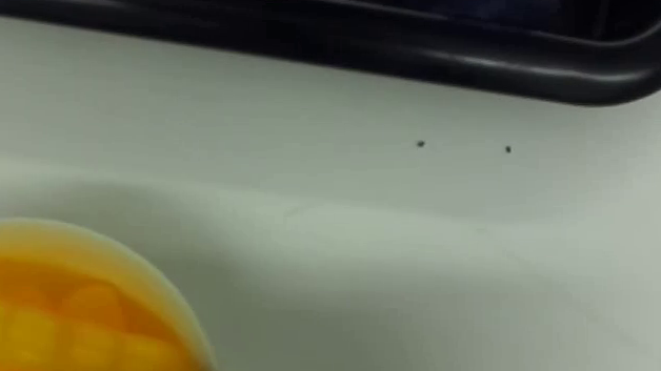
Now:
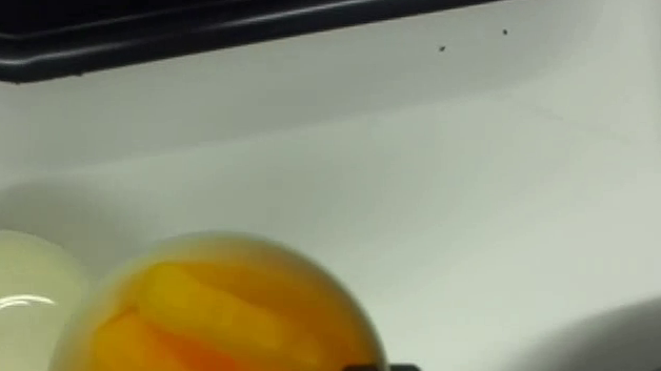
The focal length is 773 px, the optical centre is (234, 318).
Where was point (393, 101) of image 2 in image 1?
[339, 194]
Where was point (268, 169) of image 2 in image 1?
[145, 231]
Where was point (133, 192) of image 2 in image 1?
out of view
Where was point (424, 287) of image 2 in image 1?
out of view
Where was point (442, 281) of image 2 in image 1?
out of view
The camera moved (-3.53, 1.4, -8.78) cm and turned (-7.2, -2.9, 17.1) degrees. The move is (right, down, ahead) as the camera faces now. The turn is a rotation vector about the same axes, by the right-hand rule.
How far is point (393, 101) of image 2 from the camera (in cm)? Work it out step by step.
Same point in image 1: (339, 194)
Lens distortion: small
Without the rotation = (339, 194) rotated by (7.2, 2.9, -17.1) degrees = (325, 59)
Shift in x = 325 - 393 = -68 px
Pixels from centre = 325 - 234 = 91 px
Depth = (focal length × move right - pixels from centre × move ahead) / shift = (773 × (-3.53) - 91 × (-8.78)) / (-68) = (-2728.69 - (-798.98)) / (-68) = -1929.71 / (-68) = 28.4 cm
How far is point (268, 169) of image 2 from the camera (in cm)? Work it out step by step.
Same point in image 1: (145, 231)
Lens distortion: small
Without the rotation = (145, 231) rotated by (7.2, 2.9, -17.1) degrees = (146, 158)
Shift in x = 146 - 268 = -122 px
Pixels from centre = 146 - 234 = -88 px
Depth = (focal length × move right - pixels from centre × move ahead) / shift = (773 × (-3.53) - (-88) × (-8.78)) / (-122) = (-2728.69 - 772.64) / (-122) = -3501.33 / (-122) = 28.7 cm
